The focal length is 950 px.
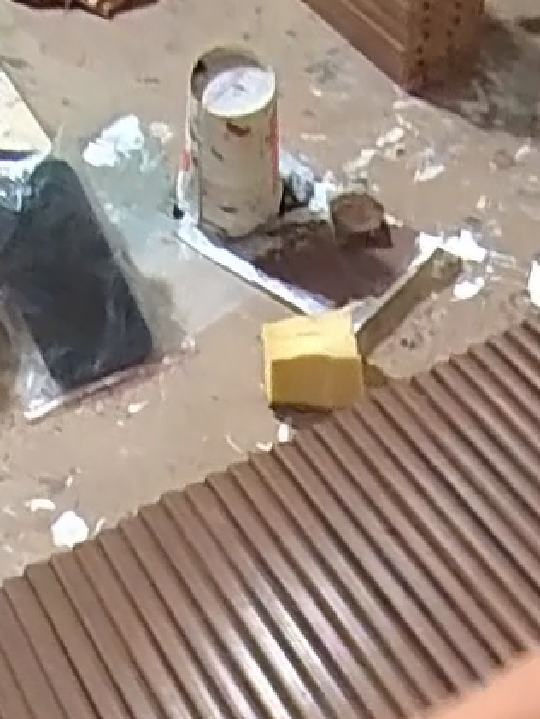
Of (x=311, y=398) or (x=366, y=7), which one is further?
(x=366, y=7)

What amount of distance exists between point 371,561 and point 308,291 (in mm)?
321

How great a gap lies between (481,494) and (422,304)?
0.269 metres

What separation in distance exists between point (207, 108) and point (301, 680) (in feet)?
1.361

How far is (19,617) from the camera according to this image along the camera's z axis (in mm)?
479

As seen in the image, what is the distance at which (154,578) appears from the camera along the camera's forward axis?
0.490 meters

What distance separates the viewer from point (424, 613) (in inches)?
18.28

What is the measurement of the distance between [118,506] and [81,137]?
1.310ft

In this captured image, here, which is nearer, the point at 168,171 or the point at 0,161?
the point at 0,161

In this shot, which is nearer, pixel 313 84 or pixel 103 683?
pixel 103 683

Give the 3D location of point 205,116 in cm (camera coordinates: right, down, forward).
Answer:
(-4.5, -16.8, 69.2)

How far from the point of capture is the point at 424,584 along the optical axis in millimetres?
475

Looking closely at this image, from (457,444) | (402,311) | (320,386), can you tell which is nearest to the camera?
(457,444)

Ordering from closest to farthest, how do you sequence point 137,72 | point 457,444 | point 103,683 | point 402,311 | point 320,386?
point 103,683 < point 457,444 < point 320,386 < point 402,311 < point 137,72

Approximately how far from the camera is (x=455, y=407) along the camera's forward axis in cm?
54.8

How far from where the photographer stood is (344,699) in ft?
1.443

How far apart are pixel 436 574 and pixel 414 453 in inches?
3.03

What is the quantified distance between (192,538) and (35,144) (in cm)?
42.6

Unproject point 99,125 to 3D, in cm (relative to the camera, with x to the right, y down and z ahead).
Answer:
(-16.2, -22.1, 94.3)

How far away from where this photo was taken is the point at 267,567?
0.489m

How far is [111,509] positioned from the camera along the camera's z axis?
2.131ft

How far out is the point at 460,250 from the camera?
0.782m

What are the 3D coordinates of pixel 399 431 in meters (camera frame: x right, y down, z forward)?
(0.074, 0.041, 0.539)
